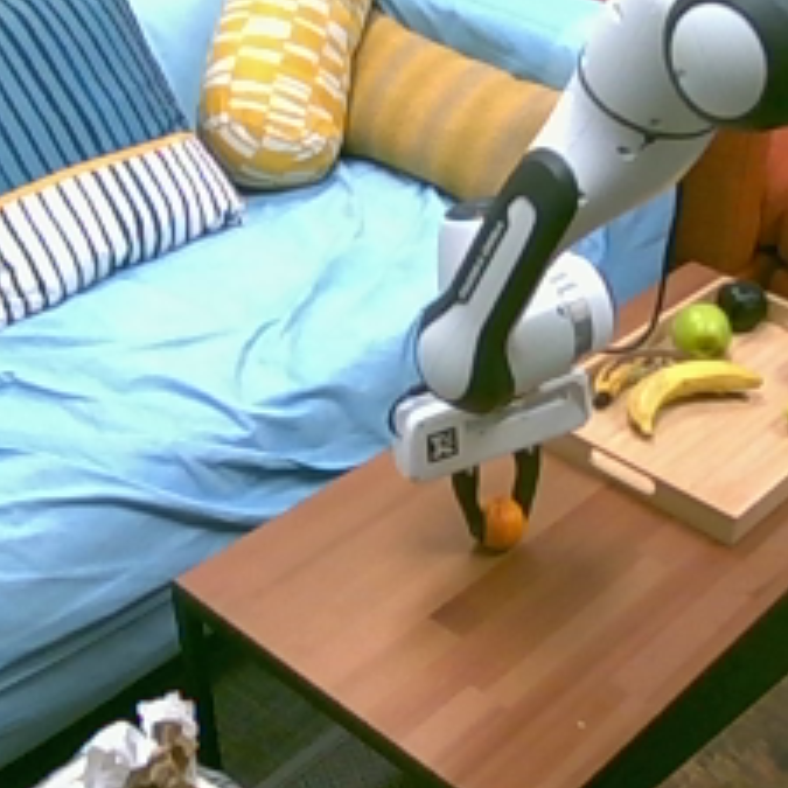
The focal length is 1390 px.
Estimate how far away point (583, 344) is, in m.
1.16
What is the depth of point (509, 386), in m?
1.11
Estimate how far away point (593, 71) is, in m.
0.98
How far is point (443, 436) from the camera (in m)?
1.29
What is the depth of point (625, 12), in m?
0.95
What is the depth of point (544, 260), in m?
1.03
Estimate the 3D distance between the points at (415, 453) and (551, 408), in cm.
14.5
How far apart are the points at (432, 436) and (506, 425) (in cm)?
7.6
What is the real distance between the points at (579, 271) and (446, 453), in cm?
23.2
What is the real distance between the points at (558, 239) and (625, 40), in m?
0.15
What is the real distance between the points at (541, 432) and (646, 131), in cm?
42.7
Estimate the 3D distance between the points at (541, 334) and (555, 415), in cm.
22.0
